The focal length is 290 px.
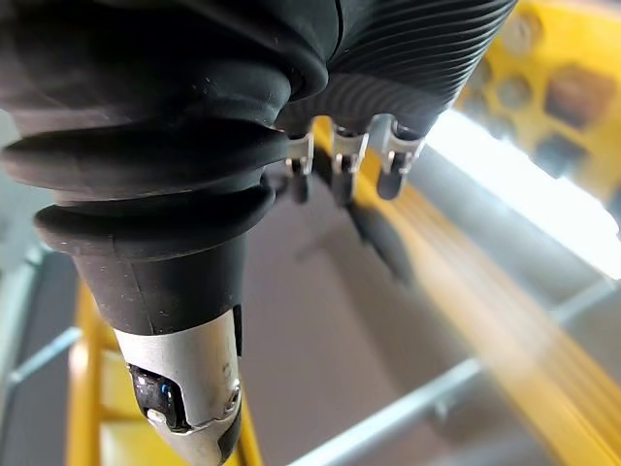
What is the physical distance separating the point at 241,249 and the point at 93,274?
32 mm

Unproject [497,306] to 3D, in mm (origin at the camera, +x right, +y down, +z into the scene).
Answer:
(293, 93, 448)

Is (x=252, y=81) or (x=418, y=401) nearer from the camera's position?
(x=252, y=81)

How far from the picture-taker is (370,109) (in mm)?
112

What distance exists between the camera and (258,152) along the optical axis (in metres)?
0.062

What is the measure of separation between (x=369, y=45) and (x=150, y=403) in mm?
115

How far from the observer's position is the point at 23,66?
0.043 m

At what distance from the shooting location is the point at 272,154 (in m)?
0.066

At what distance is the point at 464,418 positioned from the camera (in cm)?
91.0

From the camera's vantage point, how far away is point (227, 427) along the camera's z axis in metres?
0.092

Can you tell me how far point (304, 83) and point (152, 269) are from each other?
0.187 ft

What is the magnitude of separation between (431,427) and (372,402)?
0.633ft

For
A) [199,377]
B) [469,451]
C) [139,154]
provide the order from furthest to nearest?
[469,451] → [199,377] → [139,154]

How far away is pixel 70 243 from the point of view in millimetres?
56

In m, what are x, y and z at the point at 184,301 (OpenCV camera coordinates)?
(-0.028, 0.013, 0.070)

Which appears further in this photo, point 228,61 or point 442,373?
point 442,373

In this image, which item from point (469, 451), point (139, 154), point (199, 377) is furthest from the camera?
point (469, 451)

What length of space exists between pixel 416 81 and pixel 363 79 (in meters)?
0.018

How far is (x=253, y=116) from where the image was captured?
63 mm

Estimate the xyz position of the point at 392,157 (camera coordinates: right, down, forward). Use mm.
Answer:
(48, -47, 158)

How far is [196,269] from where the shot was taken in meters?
0.068

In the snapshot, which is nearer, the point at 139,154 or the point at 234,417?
the point at 139,154
